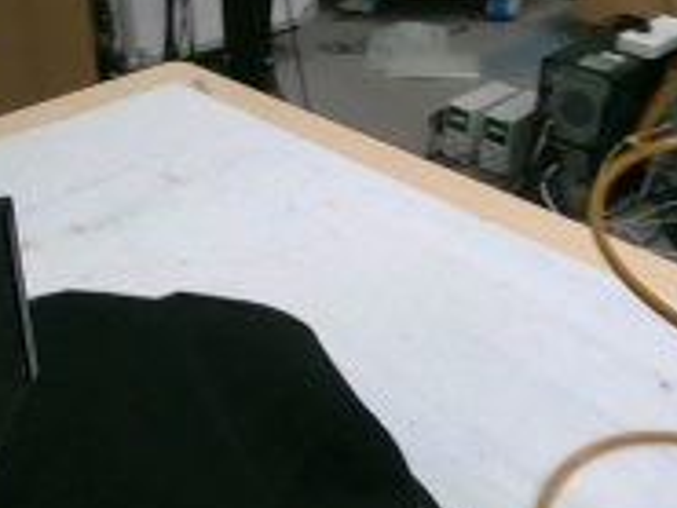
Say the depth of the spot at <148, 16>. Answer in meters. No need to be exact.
about 2.15 meters
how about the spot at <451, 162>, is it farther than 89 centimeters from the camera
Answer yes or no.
yes
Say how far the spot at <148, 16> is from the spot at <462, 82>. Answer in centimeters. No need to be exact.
about 102 centimeters
